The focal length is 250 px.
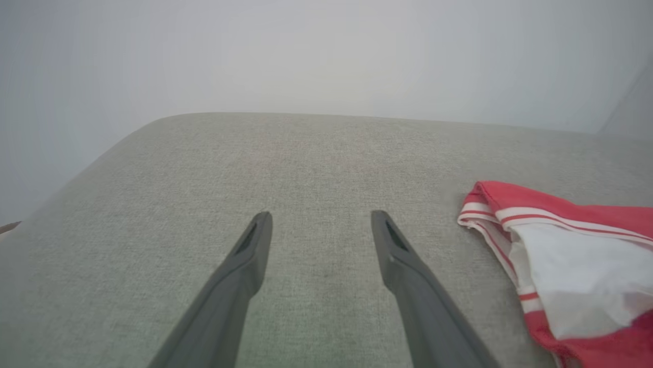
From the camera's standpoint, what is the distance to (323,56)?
528 millimetres

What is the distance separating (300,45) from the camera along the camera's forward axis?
0.52m

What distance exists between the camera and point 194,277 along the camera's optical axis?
0.571 ft

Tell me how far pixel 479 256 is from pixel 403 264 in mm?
151

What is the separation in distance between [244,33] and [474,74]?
0.50 meters

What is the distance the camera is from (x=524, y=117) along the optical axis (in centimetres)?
59.6

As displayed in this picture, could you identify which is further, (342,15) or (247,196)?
(342,15)

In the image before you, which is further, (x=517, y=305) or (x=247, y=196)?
(x=247, y=196)

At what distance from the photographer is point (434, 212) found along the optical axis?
223mm

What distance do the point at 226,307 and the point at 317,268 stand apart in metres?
0.12

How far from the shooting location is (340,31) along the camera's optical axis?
497mm

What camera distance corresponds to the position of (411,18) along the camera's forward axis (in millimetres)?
478

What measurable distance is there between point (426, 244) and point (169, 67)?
64.8 centimetres

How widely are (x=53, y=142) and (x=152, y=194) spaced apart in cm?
74.4

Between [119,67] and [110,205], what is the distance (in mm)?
510

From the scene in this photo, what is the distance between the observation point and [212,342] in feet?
0.19

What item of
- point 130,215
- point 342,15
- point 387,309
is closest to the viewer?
point 387,309

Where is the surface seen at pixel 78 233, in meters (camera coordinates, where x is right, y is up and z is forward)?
(-0.220, -0.034, 0.208)

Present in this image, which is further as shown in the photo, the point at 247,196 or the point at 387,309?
the point at 247,196

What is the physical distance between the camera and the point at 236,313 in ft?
0.23

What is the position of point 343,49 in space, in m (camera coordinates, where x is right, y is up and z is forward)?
(0.033, 0.306, 0.518)

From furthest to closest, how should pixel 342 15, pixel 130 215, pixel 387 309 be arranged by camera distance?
pixel 342 15, pixel 130 215, pixel 387 309

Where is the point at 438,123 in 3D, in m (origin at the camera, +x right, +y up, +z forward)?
(0.171, 0.110, 0.381)
